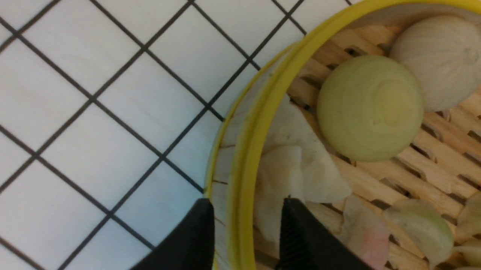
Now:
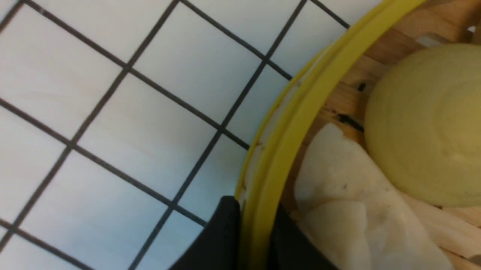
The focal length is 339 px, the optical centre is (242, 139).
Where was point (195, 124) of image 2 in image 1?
[189, 98]
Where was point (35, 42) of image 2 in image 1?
[78, 16]
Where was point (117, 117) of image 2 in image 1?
[130, 82]
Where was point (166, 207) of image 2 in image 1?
[157, 157]
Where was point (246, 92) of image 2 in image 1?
[231, 81]
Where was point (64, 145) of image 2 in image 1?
[87, 97]
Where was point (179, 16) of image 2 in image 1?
[188, 16]
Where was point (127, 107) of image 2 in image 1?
[139, 76]
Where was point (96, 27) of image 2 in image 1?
[125, 13]
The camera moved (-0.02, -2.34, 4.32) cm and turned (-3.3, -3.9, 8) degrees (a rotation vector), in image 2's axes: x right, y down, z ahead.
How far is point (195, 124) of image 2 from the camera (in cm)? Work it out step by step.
Same point in image 1: (189, 98)
Lens distortion: small
With the camera's turn undone = (189, 98) rotated by (3.3, 3.9, -8) degrees = (206, 85)
Parallax in y = 85 - 124 = -39 px
Pixels from centre = 85 - 139 = -54 px
Depth = (focal length * move down - pixels from centre * move ahead) / parallax = (339 * (-2.34) - (-54) * 4.32) / (-39) = (-793.26 - (-233.28)) / (-39) = -559.98 / (-39) = 14.4 cm
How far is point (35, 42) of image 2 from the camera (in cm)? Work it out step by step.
Same point in image 1: (78, 16)
Lens distortion: small
With the camera's turn undone = (78, 16) rotated by (3.3, 3.9, -8) degrees = (86, 20)
Parallax in x = 86 - 35 = 51 px
Pixels from centre = 86 - 242 = -156 px
Depth = (focal length * move right - pixels from centre * move ahead) / parallax = (339 * (-0.02) - (-156) * 4.32) / 51 = (-6.78 - (-673.92)) / 51 = 667.14 / 51 = 13.1 cm
